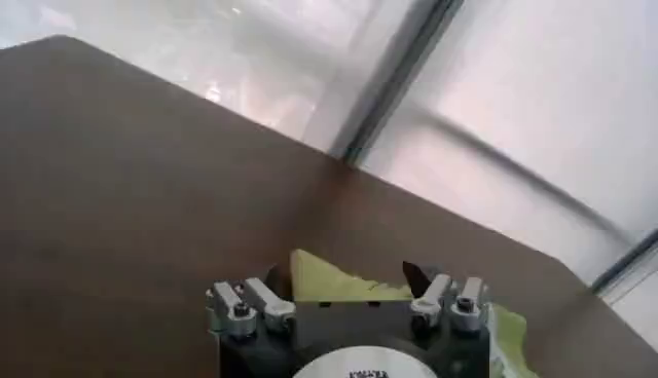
Question: Is the point at 39,354 in front of the point at 203,318, as seen from the camera?
Answer: Yes

Question: I'd like the distance from the camera to the point at 295,244.
Answer: 14.7 inches

Question: Give an estimate of the distance between the point at 203,318 and the point at 39,354.
Answer: 3.6 inches

